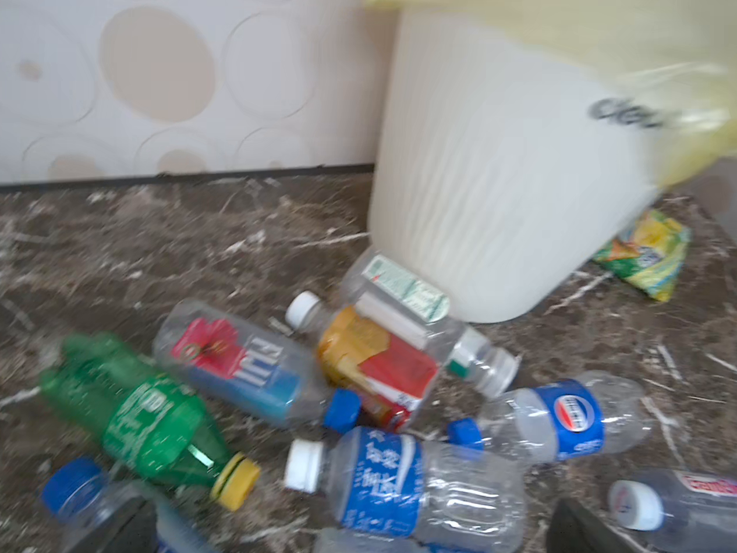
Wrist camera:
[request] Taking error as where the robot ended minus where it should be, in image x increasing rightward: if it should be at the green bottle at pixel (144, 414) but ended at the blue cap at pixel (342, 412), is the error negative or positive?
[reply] Positive.
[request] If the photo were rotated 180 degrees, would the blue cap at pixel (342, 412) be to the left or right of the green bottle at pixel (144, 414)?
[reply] Left.
